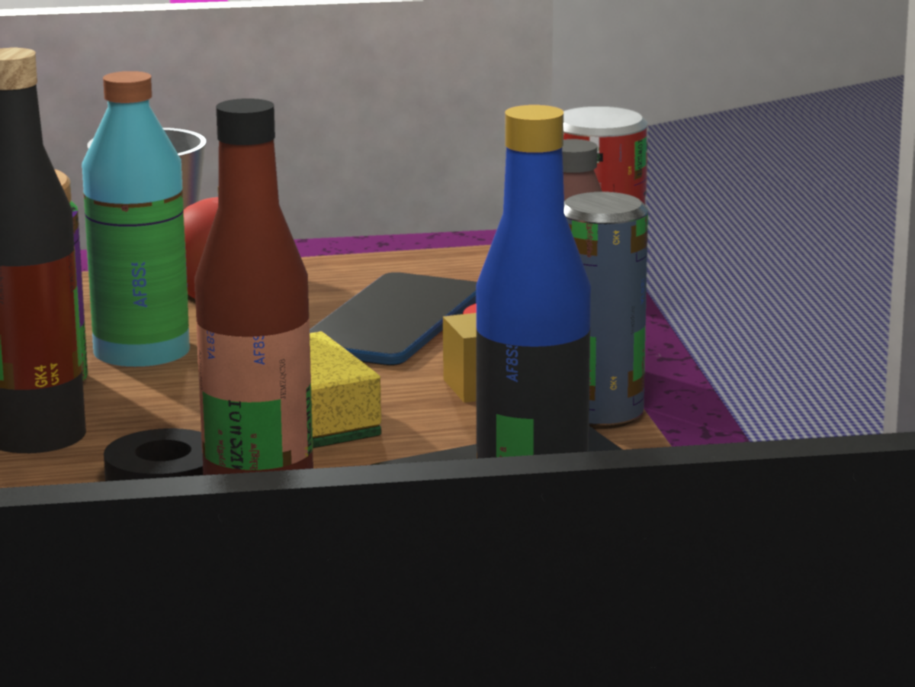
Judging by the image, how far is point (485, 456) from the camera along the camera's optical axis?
1.27 metres

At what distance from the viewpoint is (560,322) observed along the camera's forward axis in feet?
4.04

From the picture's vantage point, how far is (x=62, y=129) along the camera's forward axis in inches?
79.01

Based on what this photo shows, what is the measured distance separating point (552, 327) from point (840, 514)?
0.741 feet

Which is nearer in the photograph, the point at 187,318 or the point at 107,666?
the point at 107,666

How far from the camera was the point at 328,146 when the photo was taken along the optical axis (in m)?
2.04

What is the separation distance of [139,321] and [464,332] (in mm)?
214

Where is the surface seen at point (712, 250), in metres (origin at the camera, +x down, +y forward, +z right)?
(-0.179, 4.624, 0.492)

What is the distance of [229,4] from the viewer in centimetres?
200.3

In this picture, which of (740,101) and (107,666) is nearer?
(107,666)

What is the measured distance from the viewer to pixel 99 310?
5.028 feet

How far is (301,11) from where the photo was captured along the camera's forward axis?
200.2 cm

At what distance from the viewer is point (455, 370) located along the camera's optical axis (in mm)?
1482

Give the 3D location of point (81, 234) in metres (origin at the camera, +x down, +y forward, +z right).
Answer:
(-0.093, 2.040, -0.321)

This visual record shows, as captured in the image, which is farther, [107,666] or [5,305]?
[5,305]

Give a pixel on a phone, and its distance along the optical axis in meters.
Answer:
[396, 316], 1.599 meters

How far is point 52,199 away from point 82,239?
68.3 centimetres

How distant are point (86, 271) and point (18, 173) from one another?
36.9cm
